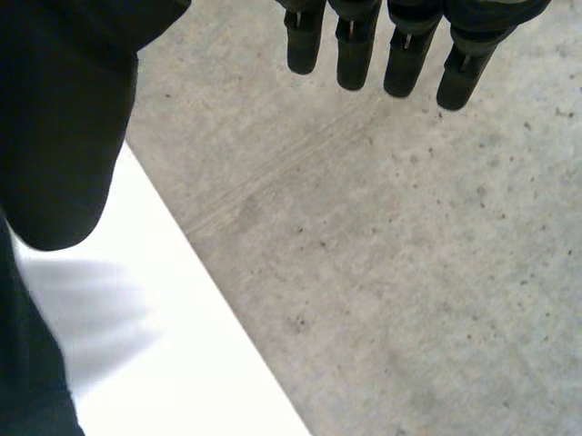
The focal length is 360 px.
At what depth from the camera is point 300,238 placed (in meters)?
0.54

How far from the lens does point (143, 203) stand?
1.571 ft

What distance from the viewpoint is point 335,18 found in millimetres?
575

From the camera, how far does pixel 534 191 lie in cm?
51.1

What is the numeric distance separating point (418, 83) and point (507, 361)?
0.42 metres

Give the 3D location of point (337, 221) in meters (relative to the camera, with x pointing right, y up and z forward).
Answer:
(0.075, -0.009, 0.537)

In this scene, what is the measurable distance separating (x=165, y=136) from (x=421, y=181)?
40.7 centimetres

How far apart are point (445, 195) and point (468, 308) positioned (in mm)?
164

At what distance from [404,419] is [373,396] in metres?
0.05

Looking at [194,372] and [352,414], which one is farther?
[352,414]

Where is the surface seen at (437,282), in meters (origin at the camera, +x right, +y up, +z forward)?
(0.215, -0.097, 0.511)

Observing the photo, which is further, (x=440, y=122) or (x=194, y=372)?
(x=440, y=122)

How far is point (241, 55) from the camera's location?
1.915 ft

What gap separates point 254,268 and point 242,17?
0.41m

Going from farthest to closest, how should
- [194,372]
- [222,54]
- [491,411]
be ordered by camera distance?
[222,54], [491,411], [194,372]

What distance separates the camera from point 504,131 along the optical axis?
0.53 m

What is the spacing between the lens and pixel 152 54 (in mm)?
602

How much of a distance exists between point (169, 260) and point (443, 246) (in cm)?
37.7

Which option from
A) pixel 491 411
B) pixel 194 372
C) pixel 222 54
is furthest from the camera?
pixel 222 54

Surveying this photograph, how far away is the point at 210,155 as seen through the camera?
1.869ft

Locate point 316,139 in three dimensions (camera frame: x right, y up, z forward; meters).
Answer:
(0.045, 0.117, 0.554)

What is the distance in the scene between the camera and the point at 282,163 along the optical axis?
1.824 feet

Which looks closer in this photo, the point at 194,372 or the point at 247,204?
the point at 194,372
